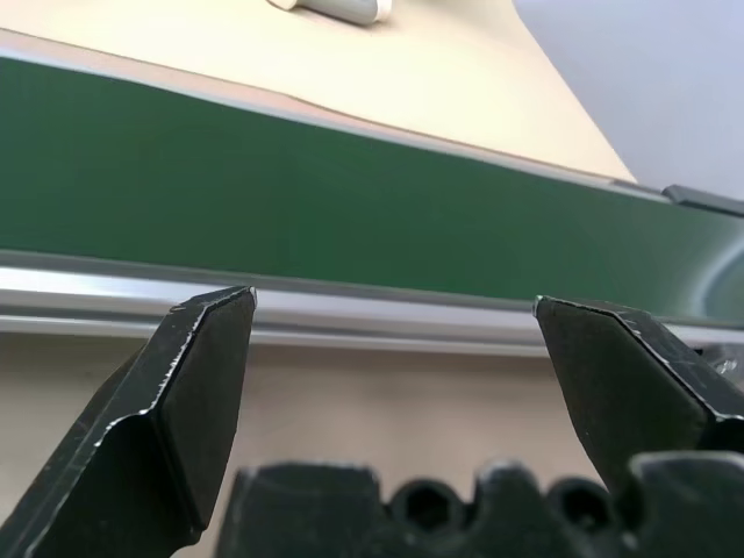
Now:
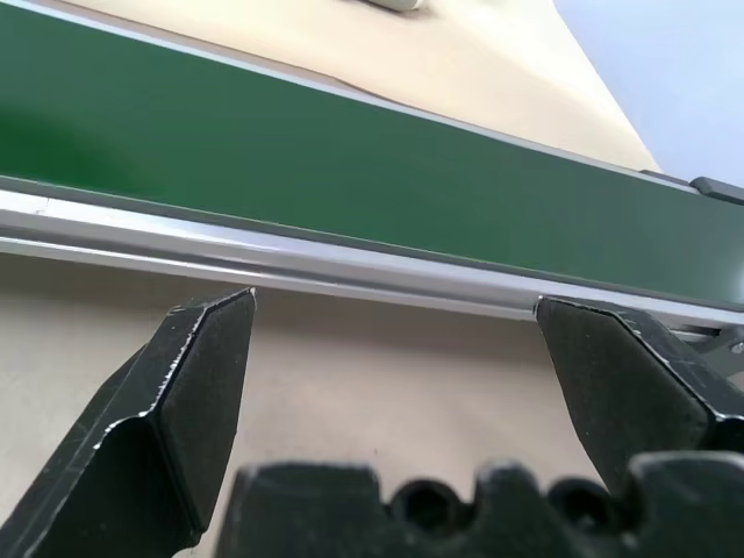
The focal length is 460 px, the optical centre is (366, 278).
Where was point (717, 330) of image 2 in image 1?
[699, 351]
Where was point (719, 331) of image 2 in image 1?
[701, 352]
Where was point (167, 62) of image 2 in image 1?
[90, 89]
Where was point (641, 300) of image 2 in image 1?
hidden
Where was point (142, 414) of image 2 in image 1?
on the gripper
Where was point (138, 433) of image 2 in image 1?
on the gripper
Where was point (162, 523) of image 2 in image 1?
on the gripper
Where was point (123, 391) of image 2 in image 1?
on the gripper
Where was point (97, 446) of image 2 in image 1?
on the gripper
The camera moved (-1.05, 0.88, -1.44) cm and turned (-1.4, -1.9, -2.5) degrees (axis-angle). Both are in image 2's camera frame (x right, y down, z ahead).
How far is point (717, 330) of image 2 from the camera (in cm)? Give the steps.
Match in image 1: (699, 351)
Lens distortion: small
Without the rotation = (699, 351) rotated by (1.4, 1.9, 2.5) degrees = (718, 356)
Shift in y = 356 - 330 = 26 px
Pixels from centre = 356 - 278 = 78 px
Depth = (focal length * move down - pixels from centre * move ahead) / shift = (460 * 0.88 - 78 * (-1.44)) / 26 = (404.8 - (-112.32)) / 26 = 517.12 / 26 = 19.9 cm
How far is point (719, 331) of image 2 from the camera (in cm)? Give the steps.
Match in image 1: (701, 352)
Lens distortion: small
Without the rotation = (701, 352) rotated by (1.4, 1.9, 2.5) degrees = (720, 357)
Shift in y = 357 - 331 = 26 px
Pixels from centre = 357 - 278 = 79 px
Depth = (focal length * move down - pixels from centre * move ahead) / shift = (460 * 0.88 - 79 * (-1.44)) / 26 = (404.8 - (-113.76)) / 26 = 518.56 / 26 = 19.9 cm
